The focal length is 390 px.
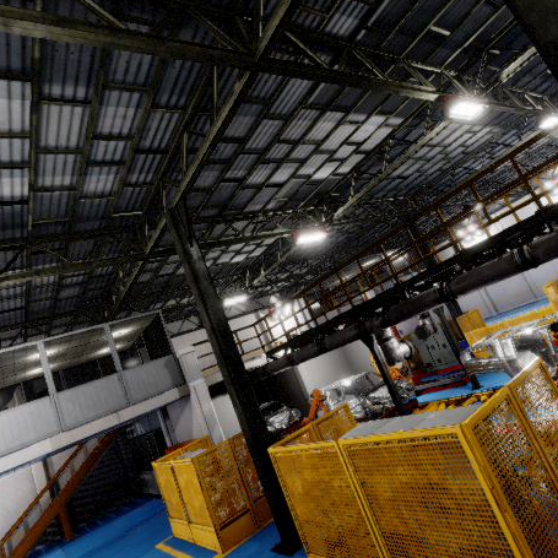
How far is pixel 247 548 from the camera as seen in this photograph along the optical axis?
9.28m

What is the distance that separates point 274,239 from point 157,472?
11040 mm

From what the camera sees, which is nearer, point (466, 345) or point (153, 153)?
point (153, 153)

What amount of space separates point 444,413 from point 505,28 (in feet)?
34.4

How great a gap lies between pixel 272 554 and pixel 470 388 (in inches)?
368

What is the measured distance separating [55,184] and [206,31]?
506 cm

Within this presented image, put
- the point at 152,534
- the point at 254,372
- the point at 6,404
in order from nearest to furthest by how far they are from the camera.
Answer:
the point at 152,534 → the point at 254,372 → the point at 6,404

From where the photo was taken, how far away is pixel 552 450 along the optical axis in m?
4.32

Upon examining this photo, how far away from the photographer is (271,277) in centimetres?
2722

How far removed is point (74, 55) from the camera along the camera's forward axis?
6340 millimetres

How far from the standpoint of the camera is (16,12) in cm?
447

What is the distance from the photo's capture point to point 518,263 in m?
7.56

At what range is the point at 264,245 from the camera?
1969 cm

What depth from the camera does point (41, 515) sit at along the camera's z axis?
2065cm

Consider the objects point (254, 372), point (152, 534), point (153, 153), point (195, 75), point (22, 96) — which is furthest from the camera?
point (254, 372)

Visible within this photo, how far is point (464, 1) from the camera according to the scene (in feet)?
27.4

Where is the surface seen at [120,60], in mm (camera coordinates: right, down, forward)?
(-2685, -3752, 6726)

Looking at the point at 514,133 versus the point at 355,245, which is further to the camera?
the point at 355,245

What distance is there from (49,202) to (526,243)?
10832 millimetres

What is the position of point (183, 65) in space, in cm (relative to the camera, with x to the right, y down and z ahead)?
(-177, -401, 729)

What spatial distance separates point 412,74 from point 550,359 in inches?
337

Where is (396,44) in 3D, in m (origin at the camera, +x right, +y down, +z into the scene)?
(2.81, -5.56, 8.91)
